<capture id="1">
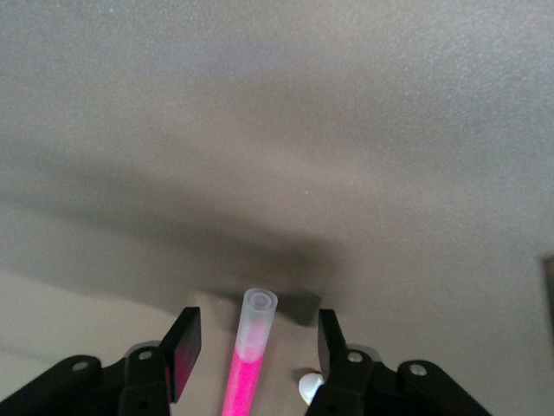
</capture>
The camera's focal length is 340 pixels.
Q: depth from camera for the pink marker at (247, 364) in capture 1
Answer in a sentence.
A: The camera is separated from the pink marker at (247, 364) in capture 1 by 6.5 inches.
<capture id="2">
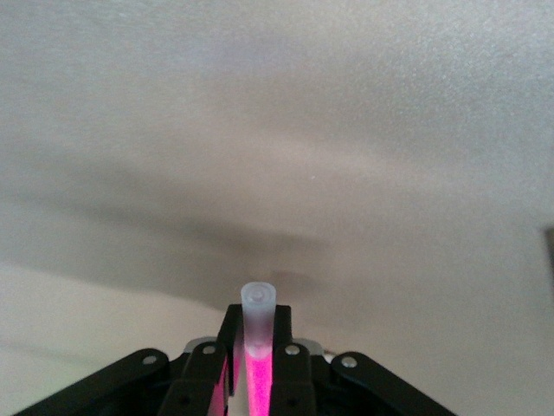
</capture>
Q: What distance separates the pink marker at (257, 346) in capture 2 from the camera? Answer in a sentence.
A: The camera sees the pink marker at (257, 346) in capture 2 at a depth of 6.1 inches.
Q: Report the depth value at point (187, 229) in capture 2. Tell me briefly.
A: The scene depth at point (187, 229) in capture 2 is 6.1 inches.
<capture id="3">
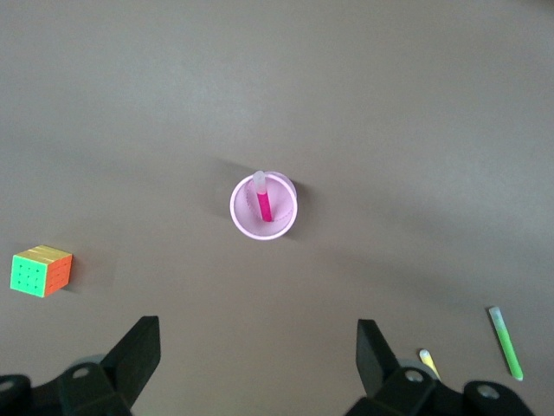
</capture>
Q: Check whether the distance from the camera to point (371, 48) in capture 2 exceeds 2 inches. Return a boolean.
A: true
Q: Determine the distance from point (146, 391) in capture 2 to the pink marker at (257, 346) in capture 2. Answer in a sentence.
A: Between point (146, 391) in capture 2 and the pink marker at (257, 346) in capture 2, the distance is 2.3 inches.
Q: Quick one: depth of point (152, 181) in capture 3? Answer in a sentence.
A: Measured from the camera, point (152, 181) in capture 3 is 21.8 inches away.
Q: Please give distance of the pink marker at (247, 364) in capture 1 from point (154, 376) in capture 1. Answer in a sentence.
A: The distance from the pink marker at (247, 364) in capture 1 to point (154, 376) in capture 1 is 2.9 inches.
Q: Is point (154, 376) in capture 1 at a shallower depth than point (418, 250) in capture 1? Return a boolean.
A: true
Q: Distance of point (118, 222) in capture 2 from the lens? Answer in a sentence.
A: Relative to the camera, point (118, 222) in capture 2 sits at a depth of 6.1 inches.
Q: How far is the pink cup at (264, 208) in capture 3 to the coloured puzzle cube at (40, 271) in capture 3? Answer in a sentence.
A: The estimated distance from the coloured puzzle cube at (40, 271) in capture 3 to the pink cup at (264, 208) in capture 3 is 15.0 inches.
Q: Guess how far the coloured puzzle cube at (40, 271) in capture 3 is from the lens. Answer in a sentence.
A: The estimated depth of the coloured puzzle cube at (40, 271) in capture 3 from the camera is 21.2 inches.
